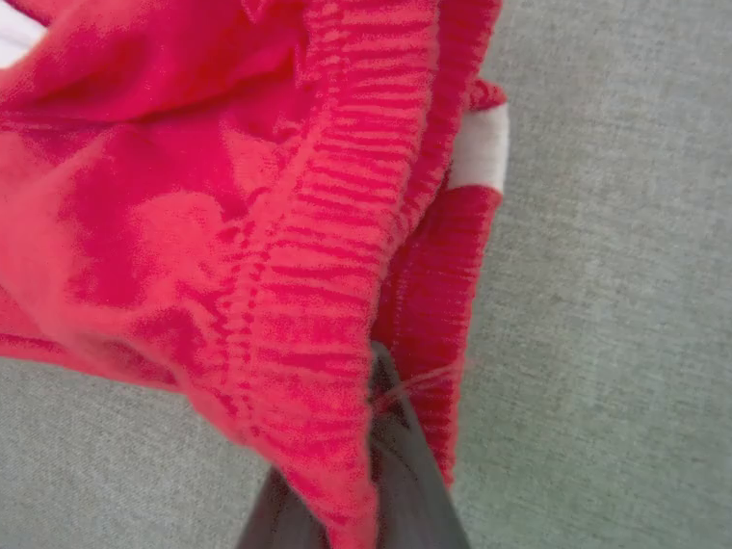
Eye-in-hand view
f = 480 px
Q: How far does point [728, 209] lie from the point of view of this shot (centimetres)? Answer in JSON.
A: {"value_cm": 10.8}
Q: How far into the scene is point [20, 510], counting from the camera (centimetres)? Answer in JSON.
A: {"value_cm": 14.4}
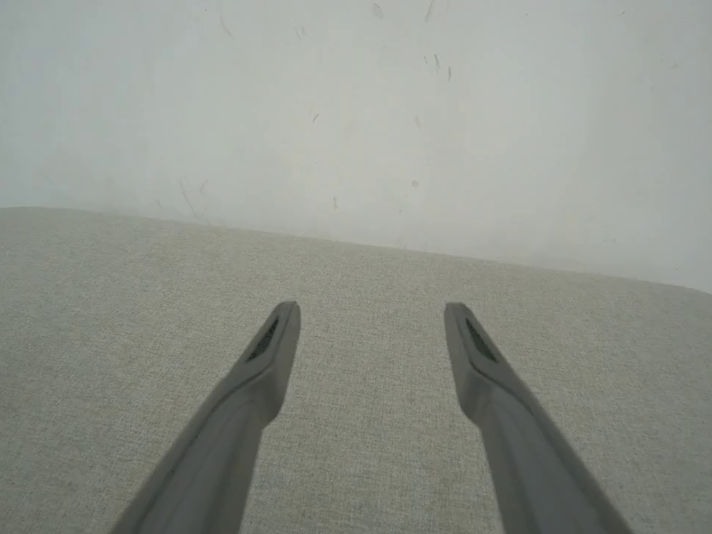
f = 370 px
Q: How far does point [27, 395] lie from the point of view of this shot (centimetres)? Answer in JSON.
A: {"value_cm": 25.1}
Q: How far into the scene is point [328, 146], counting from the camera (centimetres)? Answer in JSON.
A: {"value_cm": 54.3}
